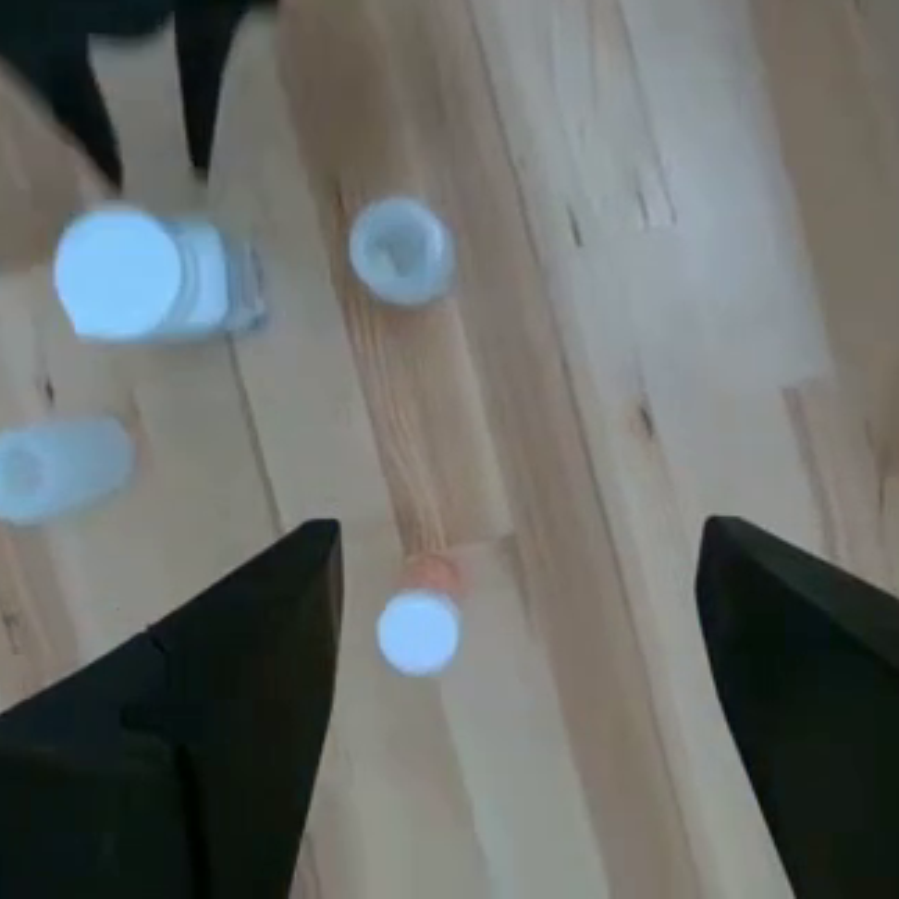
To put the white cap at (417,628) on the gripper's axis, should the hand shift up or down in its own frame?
Down.
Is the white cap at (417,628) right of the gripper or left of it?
Left.
